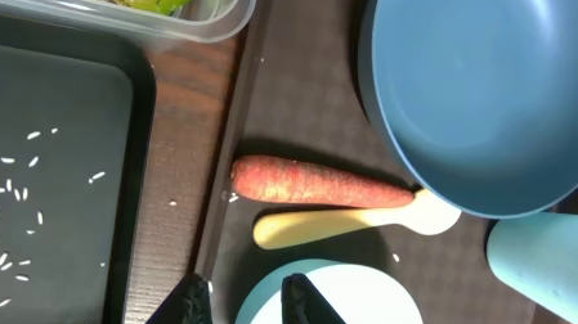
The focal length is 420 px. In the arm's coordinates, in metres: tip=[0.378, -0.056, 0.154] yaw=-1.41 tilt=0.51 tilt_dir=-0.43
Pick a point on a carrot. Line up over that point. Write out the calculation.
Carrot: pixel (273, 179)
Spot straight below the gripper: (160, 192)
Gap right in the picture ≈ 0.061 m
Gap up in the picture ≈ 0.009 m
Picture right, in the arm's axes = (cos(yaw), sin(yaw)) = (cos(-1.41), sin(-1.41)) = (0.160, -0.987)
Picture up, in the arm's axes = (-sin(yaw), cos(yaw)) = (0.987, 0.160)
Move = gap right × picture right + gap up × picture up = 0.061 × (0.160, -0.987) + 0.009 × (0.987, 0.160) = (0.019, -0.059) m
Target = tip + move = (0.378, -0.056) + (0.019, -0.059) = (0.397, -0.115) m
Length of the move = √(0.019² + (-0.059)²) = 0.062 m
Lined up already (within 0.02 m)? 0.062 ≥ 0.02, so no
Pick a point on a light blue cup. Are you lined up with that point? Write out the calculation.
Light blue cup: pixel (570, 260)
Spot straight below the gripper: (160, 192)
Gap right in the picture ≈ 0.233 m
Gap up in the picture ≈ -0.039 m
Picture right, in the arm's axes = (cos(yaw), sin(yaw)) = (cos(-1.41), sin(-1.41)) = (0.160, -0.987)
Picture up, in the arm's axes = (-sin(yaw), cos(yaw)) = (0.987, 0.160)
Move = gap right × picture right + gap up × picture up = 0.233 × (0.160, -0.987) + (-0.039) × (0.987, 0.160) = (-0.001, -0.236) m
Target = tip + move = (0.378, -0.056) + (-0.001, -0.236) = (0.377, -0.292) m
Length of the move = √((-0.001)² + (-0.236)²) = 0.236 m
Lined up (within 0.02 m)? 0.236 ≥ 0.02, so no
